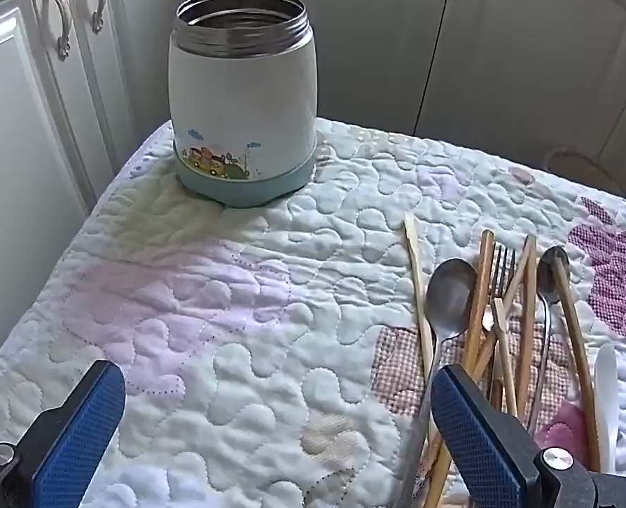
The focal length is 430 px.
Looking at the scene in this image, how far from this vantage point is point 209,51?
21.7 centimetres

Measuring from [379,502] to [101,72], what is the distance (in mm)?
559

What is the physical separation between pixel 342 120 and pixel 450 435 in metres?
0.940

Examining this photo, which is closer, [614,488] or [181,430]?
[614,488]

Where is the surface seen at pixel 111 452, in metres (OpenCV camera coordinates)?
(-0.099, 0.100, 0.183)

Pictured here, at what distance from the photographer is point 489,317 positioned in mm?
241

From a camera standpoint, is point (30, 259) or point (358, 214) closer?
point (358, 214)

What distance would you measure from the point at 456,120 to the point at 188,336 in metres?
0.847

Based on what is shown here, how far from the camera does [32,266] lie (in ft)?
1.413

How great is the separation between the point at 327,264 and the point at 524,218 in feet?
0.554

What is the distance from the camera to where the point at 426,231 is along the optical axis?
0.294m

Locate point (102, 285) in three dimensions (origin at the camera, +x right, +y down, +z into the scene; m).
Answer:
(-0.128, 0.019, 0.241)

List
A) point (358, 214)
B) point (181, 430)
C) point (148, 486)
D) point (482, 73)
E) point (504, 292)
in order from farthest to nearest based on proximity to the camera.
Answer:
1. point (482, 73)
2. point (358, 214)
3. point (504, 292)
4. point (181, 430)
5. point (148, 486)

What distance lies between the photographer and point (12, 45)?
0.313 meters

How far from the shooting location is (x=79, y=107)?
45.8 centimetres

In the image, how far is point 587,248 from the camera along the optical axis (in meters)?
0.303

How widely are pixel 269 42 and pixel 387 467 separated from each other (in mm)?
232

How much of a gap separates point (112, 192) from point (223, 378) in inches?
6.76

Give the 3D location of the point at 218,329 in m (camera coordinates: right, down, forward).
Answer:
(-0.052, 0.042, 0.234)

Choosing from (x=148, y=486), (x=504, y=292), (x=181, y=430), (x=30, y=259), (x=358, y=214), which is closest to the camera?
(x=148, y=486)

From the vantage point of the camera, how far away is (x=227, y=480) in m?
0.183

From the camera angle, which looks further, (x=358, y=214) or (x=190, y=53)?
(x=358, y=214)

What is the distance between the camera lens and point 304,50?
237 mm
